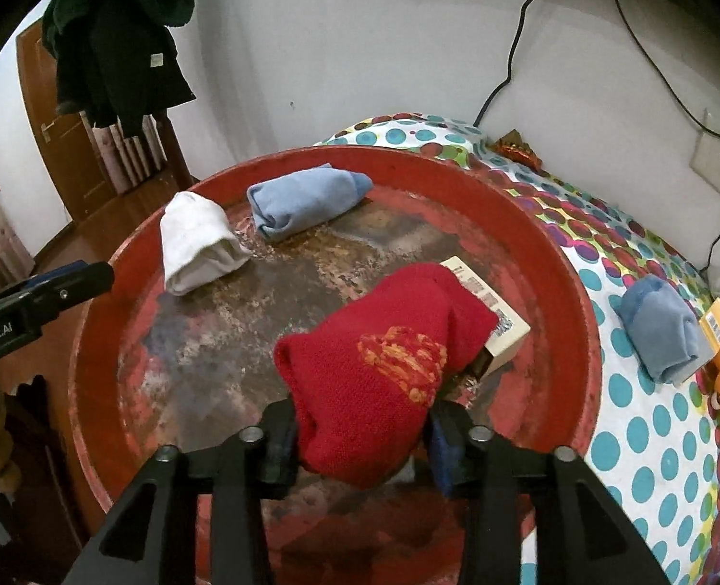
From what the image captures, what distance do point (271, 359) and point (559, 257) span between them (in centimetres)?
18.2

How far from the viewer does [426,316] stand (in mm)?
104

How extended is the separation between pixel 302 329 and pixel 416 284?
8.3 centimetres

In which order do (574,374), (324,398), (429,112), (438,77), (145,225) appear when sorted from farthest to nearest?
1. (429,112)
2. (438,77)
3. (145,225)
4. (574,374)
5. (324,398)

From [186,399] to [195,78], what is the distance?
49.20 inches

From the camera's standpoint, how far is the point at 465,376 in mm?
146

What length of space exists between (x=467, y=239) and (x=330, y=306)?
12.0cm

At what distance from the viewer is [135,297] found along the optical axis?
0.612 ft

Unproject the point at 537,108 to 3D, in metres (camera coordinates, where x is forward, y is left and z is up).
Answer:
(0.271, -0.223, 0.235)

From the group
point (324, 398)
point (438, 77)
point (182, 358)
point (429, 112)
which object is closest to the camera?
point (324, 398)

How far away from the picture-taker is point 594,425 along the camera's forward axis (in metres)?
0.09

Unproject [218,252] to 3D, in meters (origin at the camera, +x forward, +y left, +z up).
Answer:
(0.179, 0.093, 0.027)

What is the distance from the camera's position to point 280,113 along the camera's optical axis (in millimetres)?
628

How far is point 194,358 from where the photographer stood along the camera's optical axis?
0.16m

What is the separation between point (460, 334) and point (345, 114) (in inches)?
21.25

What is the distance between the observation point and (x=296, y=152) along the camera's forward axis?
0.26m

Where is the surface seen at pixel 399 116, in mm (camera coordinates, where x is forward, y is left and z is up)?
(357, -54, 244)

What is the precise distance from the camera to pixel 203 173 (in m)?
1.32

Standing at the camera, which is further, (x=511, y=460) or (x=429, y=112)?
(x=429, y=112)

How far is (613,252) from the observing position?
21.0cm

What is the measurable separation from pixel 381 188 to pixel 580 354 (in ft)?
0.72

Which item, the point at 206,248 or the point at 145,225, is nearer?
the point at 206,248

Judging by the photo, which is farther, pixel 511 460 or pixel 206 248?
pixel 206 248
